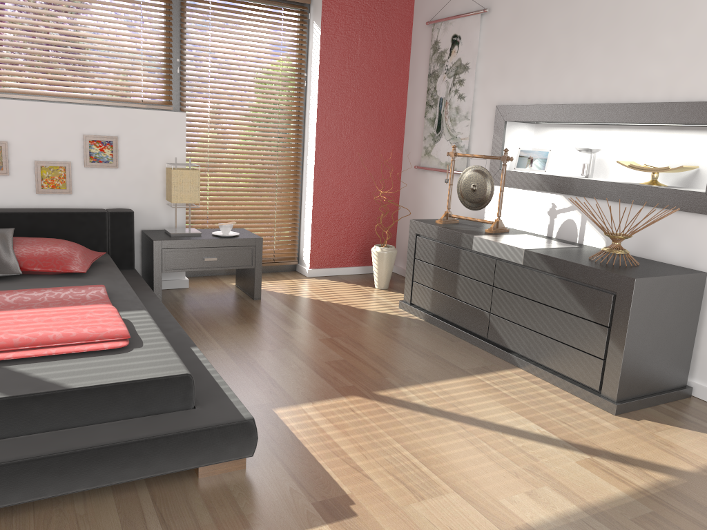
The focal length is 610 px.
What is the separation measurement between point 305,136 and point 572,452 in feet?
10.7

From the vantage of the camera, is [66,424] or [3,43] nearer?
[66,424]

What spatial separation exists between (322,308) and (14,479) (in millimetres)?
2464

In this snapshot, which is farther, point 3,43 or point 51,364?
point 3,43

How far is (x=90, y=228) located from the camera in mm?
3759

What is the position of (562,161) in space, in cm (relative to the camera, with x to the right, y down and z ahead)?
(133, -66, 391)

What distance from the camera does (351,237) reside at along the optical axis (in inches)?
196

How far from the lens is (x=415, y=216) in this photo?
16.2 ft

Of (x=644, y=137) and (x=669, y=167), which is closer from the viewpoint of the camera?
(x=669, y=167)

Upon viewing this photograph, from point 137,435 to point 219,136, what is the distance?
3030mm

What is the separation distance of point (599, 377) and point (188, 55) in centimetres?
340

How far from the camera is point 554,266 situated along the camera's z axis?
9.66 feet

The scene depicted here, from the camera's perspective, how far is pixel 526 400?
9.04 feet

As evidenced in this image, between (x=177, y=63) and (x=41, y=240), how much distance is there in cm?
165

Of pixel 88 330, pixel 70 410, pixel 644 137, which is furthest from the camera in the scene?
pixel 644 137

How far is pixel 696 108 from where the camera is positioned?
285 centimetres

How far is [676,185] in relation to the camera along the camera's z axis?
3.23m

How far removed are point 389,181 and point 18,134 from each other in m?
2.69

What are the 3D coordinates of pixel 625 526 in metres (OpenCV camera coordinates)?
(0.83, 0.80, 1.87)

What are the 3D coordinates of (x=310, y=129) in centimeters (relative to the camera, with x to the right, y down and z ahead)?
(-33, -105, 473)

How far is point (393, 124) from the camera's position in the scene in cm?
495

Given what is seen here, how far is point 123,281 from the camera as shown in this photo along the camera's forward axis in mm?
3152

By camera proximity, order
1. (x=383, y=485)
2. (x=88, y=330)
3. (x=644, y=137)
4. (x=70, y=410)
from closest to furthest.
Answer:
(x=70, y=410)
(x=383, y=485)
(x=88, y=330)
(x=644, y=137)
